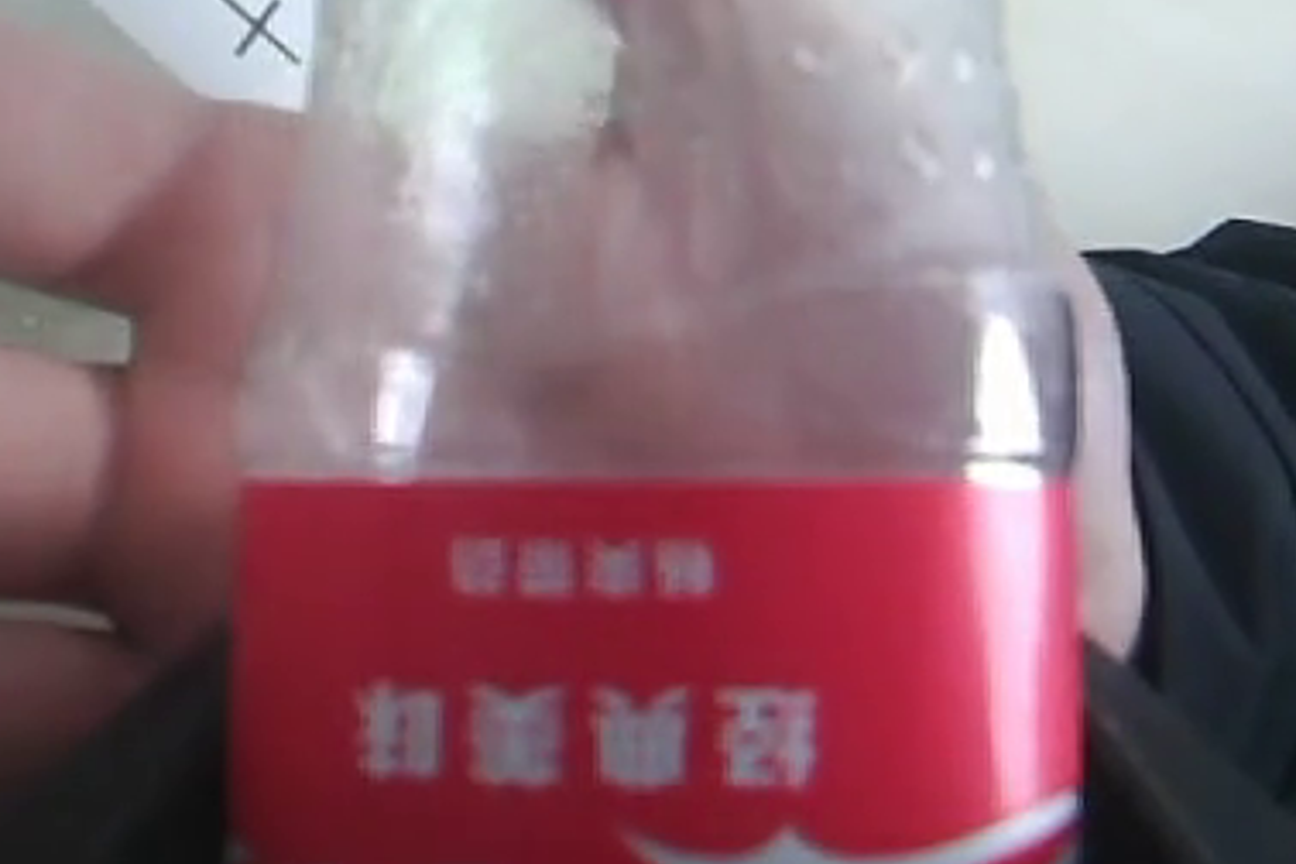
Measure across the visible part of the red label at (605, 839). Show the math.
Actual span: about 4.4 cm
Edge pixels: (234, 839), (1074, 839)
Span in the image = 1074 - 234 = 840 px
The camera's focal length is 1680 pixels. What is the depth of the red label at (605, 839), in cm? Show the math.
Distance from the camera = focal length * actual span / span in the image = 1680 * 4.4 / 840 = 8.8 cm
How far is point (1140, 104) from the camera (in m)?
0.42
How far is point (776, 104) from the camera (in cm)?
9.5
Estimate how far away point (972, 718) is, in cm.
8.6
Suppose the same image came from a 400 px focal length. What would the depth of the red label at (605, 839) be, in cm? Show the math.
Distance from the camera = focal length * actual span / span in the image = 400 * 4.4 / 840 = 2.1 cm
